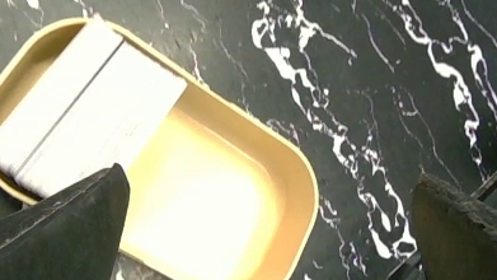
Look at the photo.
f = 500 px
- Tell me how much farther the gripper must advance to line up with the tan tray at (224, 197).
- Approximately 8.6 centimetres.
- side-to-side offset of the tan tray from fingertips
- 3.0 centimetres to the left.
